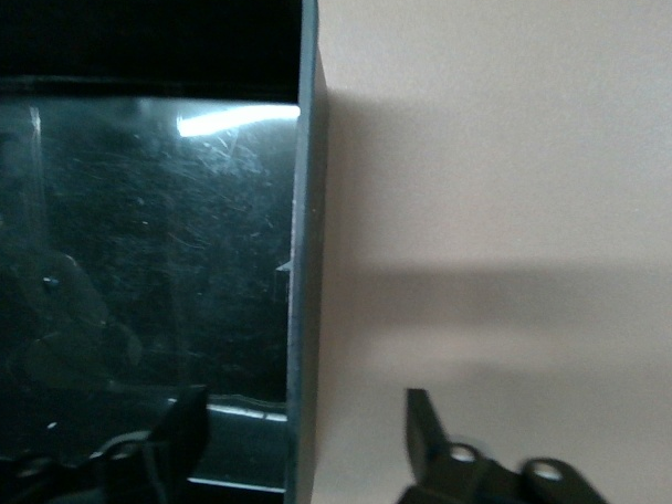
[request] Which is farther out, the spot at column 84, row 327 or the spot at column 399, row 154? Tell me briefly.
[reply] Probably the spot at column 84, row 327.
[request] Which is farther out, the spot at column 226, row 439 or the spot at column 630, row 235? Tell me briefly.
[reply] Probably the spot at column 226, row 439.
[request] Which is farther out, the spot at column 232, row 17 or the spot at column 9, row 69? Tell me briefly.
[reply] Probably the spot at column 9, row 69.
[request] Find the depth of the spot at column 251, row 115. Measure in cm. Tell me briefly.
[reply] The camera is 22.3 centimeters from the spot at column 251, row 115.
[request] Find the distance between the spot at column 251, row 115 and the spot at column 84, row 327. Measure in cm. Tell me briefly.
[reply] It's about 15.7 centimeters.
